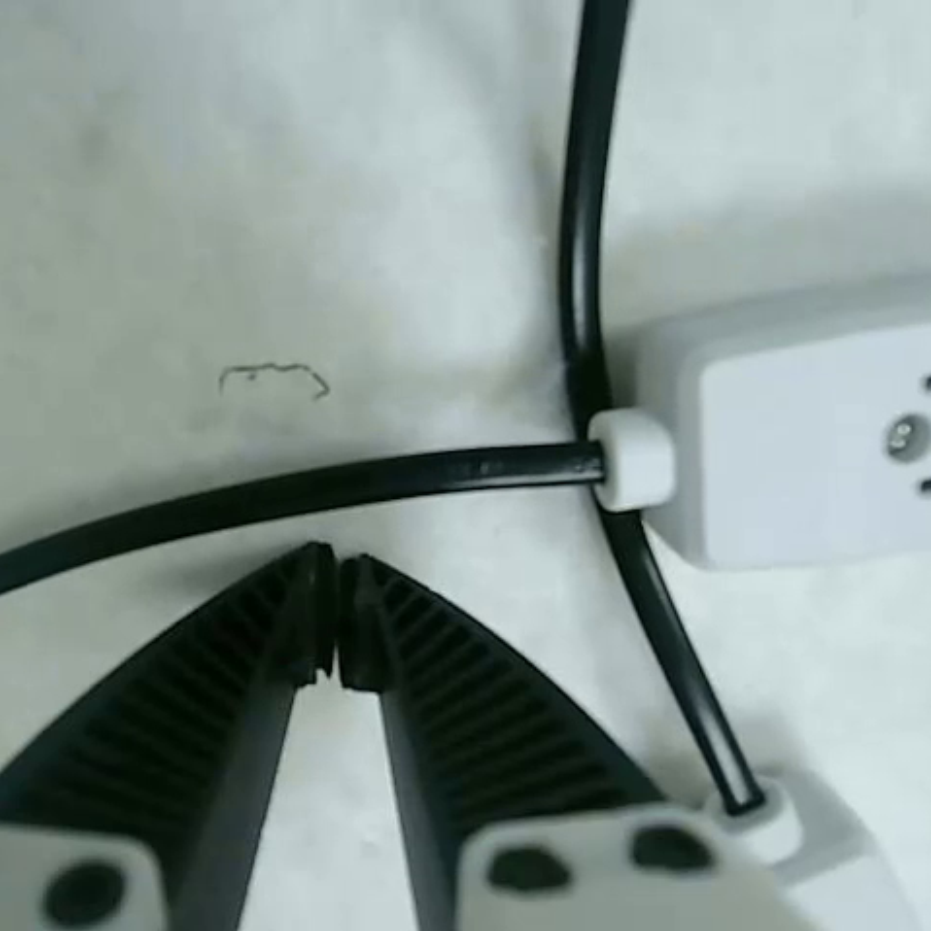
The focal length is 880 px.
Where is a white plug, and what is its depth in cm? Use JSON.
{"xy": [825, 413], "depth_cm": 9.8}
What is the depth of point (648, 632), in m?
0.121
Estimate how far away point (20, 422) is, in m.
0.114
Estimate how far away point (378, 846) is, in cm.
13.7
